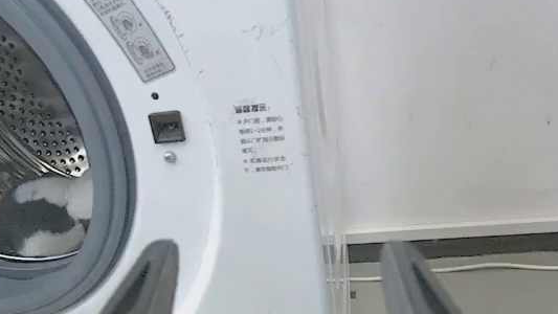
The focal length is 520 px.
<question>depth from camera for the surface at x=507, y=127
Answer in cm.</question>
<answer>About 85.0 cm.</answer>
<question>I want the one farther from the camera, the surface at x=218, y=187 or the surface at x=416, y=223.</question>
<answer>The surface at x=416, y=223.</answer>
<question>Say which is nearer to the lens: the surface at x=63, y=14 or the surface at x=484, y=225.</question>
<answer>The surface at x=63, y=14.</answer>
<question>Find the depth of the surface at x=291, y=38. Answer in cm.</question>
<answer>About 30.5 cm.</answer>
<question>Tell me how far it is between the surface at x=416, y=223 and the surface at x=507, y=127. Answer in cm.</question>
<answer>About 22.3 cm.</answer>
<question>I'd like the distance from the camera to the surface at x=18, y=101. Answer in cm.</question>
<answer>About 70.2 cm.</answer>
